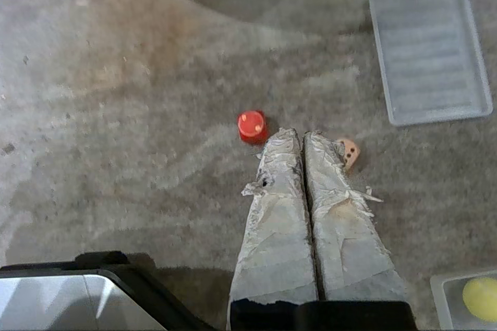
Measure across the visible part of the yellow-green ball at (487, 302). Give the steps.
Real size ≈ 6.7 cm
Edge pixels: (487, 277), (487, 321)
Size in the image = 321 - 277 = 44 px
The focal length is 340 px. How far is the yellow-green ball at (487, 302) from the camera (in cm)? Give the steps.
Distance = focal length * real size / size in the image = 340 * 6.7 / 44 = 51.8 cm
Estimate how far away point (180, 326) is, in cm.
40.5
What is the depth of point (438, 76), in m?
0.632
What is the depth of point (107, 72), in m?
0.700
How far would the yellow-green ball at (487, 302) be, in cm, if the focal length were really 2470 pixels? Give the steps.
Distance = focal length * real size / size in the image = 2470 * 6.7 / 44 = 376.1 cm
